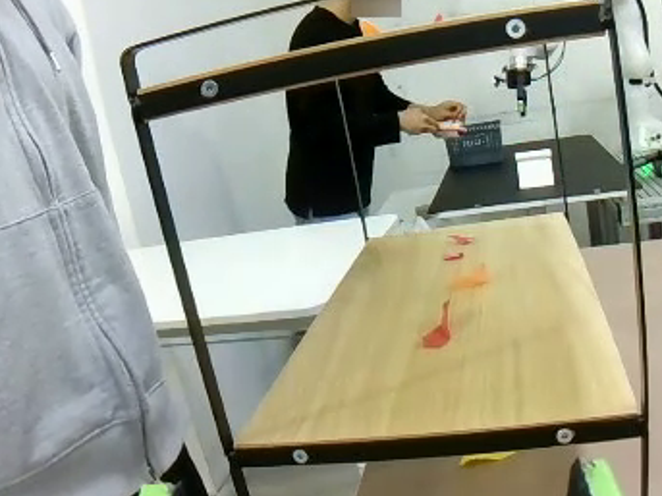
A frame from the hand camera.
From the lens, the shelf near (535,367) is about 35.9 centimeters away.
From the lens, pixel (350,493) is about 205.1 centimeters away.
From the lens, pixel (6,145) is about 50.2 centimeters away.
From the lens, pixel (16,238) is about 49.7 centimeters away.
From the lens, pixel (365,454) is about 32.2 centimeters away.
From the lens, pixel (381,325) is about 46.0 centimeters away.
